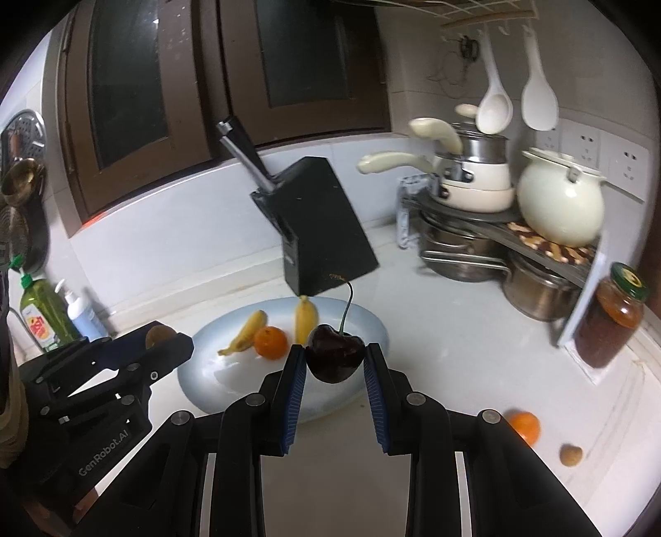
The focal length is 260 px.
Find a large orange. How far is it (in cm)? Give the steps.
Position in the image: (272, 343)
Edges: (253, 342), (288, 342)
Size in the image = 288 - 253 = 35 px
True size ~ 4.8 cm
Depth = focal length * true size / size in the image = 260 * 4.8 / 35 = 35.7 cm
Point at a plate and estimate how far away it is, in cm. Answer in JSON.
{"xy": [212, 381], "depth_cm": 31.7}
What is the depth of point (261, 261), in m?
0.502
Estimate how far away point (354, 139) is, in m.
0.465
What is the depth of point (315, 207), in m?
0.376
